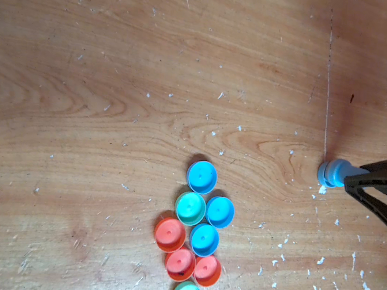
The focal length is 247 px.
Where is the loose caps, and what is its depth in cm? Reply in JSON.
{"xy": [205, 241], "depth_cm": 22.1}
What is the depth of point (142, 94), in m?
0.194
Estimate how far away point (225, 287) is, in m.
0.235
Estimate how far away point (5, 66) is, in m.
0.162
